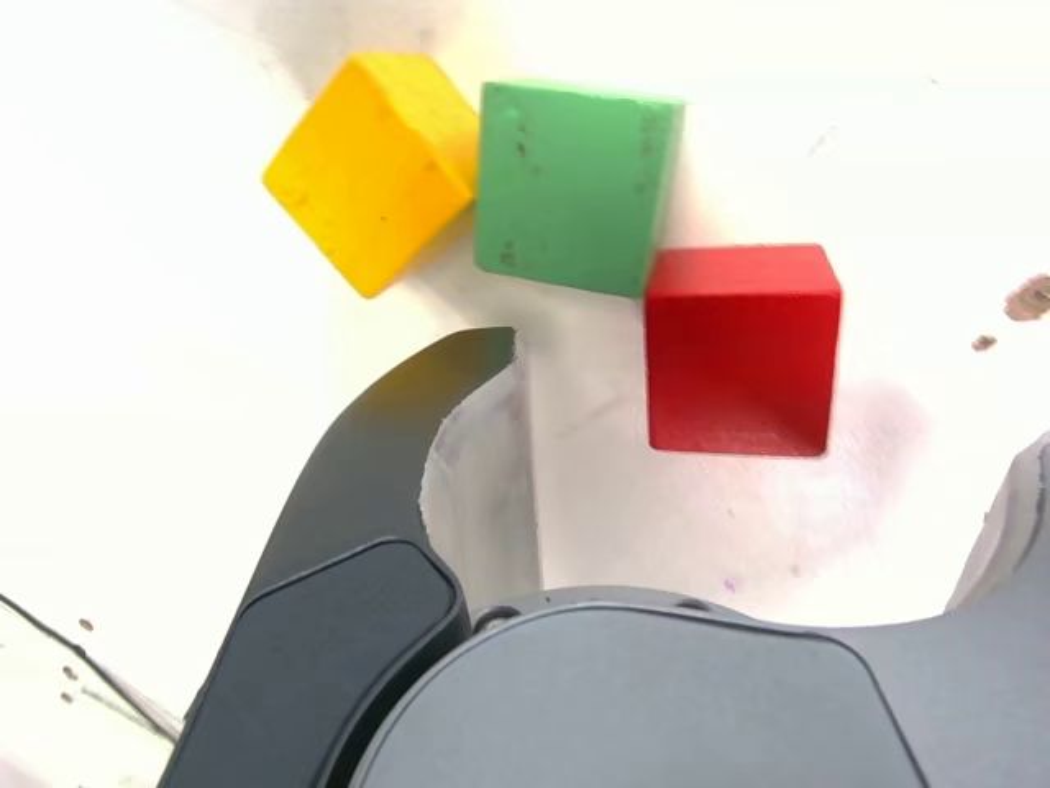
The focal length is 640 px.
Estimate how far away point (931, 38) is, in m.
0.137
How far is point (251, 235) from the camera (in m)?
0.209
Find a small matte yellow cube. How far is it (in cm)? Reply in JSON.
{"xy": [373, 173], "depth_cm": 14.5}
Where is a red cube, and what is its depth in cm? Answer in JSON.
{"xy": [742, 319], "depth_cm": 13.5}
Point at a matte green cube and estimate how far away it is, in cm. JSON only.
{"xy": [578, 160], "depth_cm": 13.2}
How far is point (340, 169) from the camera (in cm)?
14.7
